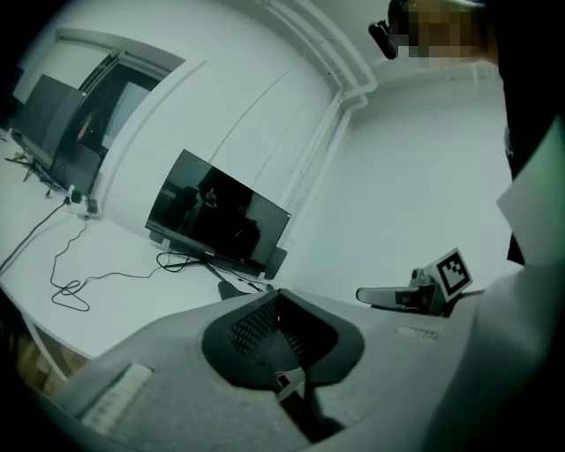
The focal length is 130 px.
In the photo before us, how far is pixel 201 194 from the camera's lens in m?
0.516

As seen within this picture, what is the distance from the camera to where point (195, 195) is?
505mm

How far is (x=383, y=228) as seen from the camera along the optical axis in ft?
2.517

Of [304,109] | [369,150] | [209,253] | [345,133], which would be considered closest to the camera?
[209,253]

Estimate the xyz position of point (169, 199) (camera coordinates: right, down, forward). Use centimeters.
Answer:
(-45.5, -10.3, 45.3)

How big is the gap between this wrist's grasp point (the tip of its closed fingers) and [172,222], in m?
0.592

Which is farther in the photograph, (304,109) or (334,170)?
(334,170)

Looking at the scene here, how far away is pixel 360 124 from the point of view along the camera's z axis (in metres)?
1.294

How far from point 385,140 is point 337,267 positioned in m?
1.271

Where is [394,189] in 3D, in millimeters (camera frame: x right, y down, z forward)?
(838, -256, 790)

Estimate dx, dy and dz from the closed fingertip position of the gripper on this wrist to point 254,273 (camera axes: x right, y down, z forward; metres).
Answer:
(-0.179, 0.274, 0.735)

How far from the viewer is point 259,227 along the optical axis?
2.219 feet

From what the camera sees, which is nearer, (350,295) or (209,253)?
(209,253)

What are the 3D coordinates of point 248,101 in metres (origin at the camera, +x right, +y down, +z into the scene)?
(-0.216, -0.832, 0.704)

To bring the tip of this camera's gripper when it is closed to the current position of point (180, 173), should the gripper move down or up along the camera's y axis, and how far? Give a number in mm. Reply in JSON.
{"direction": "up", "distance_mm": 263}

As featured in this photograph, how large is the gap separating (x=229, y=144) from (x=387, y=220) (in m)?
1.143

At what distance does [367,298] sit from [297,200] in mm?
909

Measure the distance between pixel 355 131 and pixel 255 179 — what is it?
144.0 cm

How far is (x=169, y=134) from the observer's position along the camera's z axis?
530 mm

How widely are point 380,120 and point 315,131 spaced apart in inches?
35.55

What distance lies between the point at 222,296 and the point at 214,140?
83.0cm

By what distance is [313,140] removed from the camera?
0.974m

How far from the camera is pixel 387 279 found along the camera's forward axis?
0.628 meters

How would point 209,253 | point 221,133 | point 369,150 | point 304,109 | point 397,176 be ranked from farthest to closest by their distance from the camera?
1. point 369,150
2. point 304,109
3. point 397,176
4. point 221,133
5. point 209,253

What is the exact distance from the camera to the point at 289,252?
107.0 centimetres

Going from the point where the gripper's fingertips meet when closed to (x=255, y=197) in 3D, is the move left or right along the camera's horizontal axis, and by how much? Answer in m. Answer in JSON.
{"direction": "left", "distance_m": 0.130}

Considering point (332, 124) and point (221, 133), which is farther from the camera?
point (332, 124)
